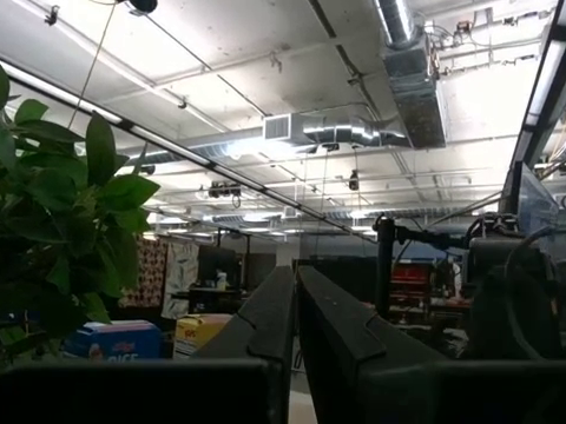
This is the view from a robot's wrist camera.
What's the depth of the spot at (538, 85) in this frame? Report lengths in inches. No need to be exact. 93 in
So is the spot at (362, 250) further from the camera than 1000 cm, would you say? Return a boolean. false
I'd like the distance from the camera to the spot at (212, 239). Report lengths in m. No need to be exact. 5.71 m
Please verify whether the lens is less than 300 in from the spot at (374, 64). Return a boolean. true
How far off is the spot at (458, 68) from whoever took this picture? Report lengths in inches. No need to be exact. 126 in
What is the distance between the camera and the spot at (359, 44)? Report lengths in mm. 3072 mm
